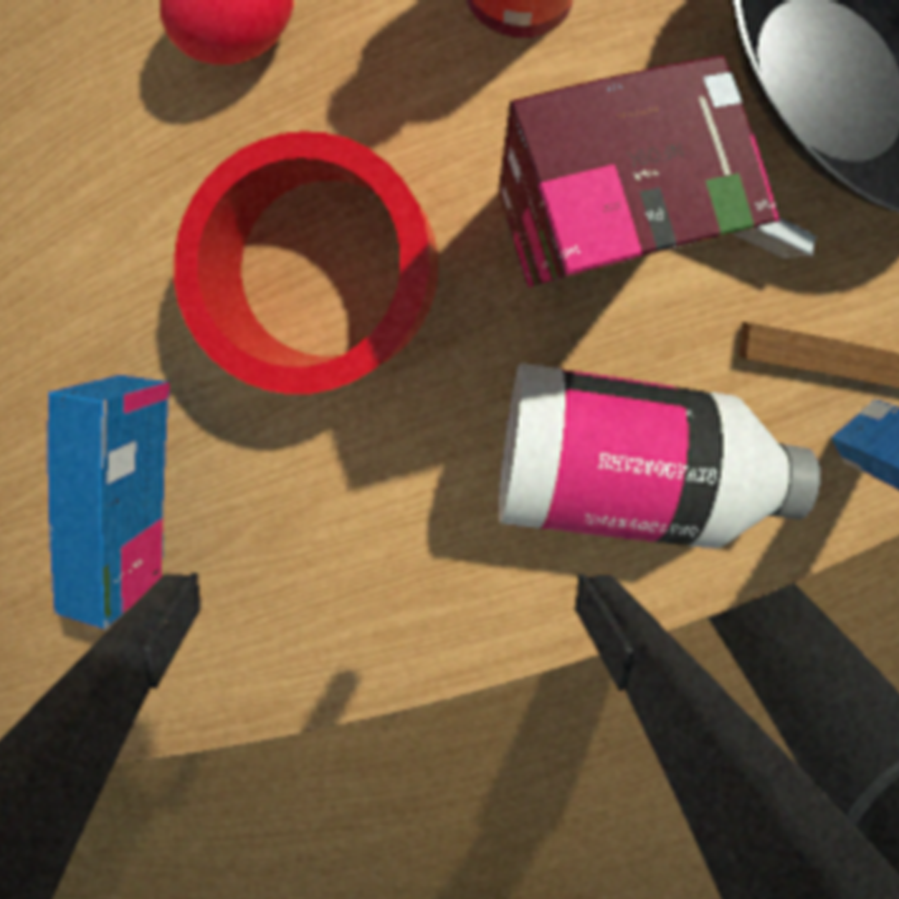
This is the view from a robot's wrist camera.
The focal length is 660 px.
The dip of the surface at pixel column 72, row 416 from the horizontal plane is 0°.
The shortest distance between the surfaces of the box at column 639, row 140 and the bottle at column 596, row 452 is 29 millimetres.
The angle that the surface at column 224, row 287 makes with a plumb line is 0°.
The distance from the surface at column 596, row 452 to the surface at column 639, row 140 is 110 millimetres.
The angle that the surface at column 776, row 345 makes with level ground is 0°.
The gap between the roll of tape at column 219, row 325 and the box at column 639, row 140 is 30 millimetres.
